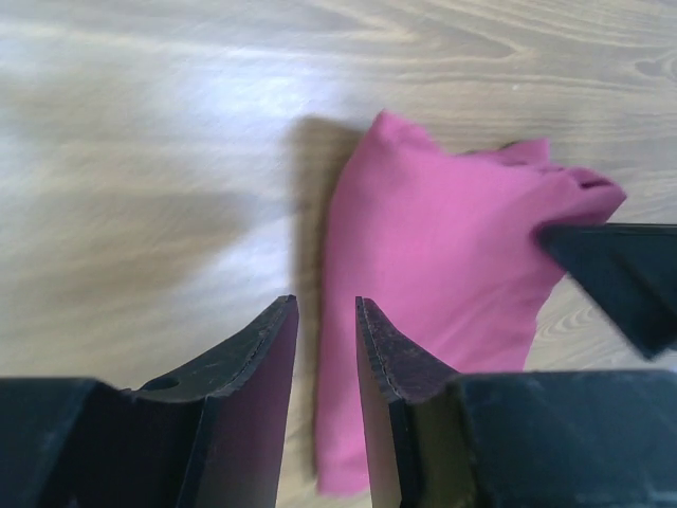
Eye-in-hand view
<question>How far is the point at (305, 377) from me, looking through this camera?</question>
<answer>Roughly 8.8 in</answer>
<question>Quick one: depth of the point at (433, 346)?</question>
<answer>Roughly 9.5 in</answer>
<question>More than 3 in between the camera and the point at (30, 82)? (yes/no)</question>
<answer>Yes</answer>
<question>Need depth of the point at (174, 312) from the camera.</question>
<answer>Roughly 6.9 in</answer>
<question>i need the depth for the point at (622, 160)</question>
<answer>Roughly 13.4 in</answer>
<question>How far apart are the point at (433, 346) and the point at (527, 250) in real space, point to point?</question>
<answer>Roughly 3.1 in</answer>
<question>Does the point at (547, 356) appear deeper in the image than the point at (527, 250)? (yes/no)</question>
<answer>Yes</answer>
